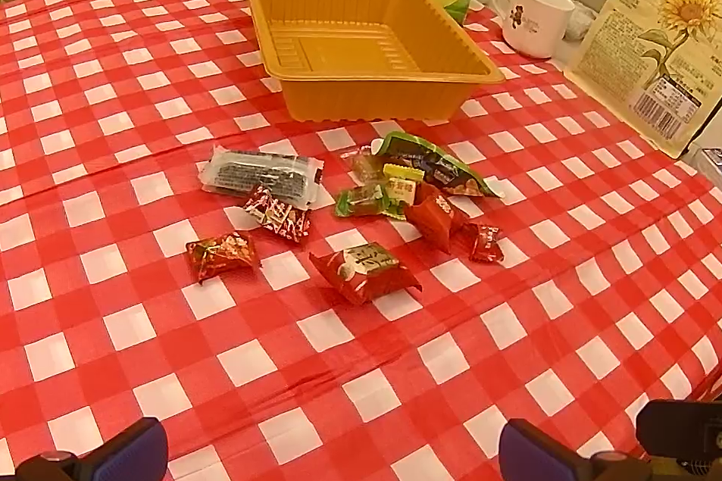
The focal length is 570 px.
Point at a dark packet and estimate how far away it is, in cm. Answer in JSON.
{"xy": [262, 172], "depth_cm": 41.5}
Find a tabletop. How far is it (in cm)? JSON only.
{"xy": [7, 262], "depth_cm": 35.2}
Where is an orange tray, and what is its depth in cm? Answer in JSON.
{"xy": [469, 59], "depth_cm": 51.1}
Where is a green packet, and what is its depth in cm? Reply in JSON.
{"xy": [436, 162], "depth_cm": 44.4}
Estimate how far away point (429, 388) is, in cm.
34.3
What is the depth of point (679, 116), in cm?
56.0
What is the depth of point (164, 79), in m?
0.52
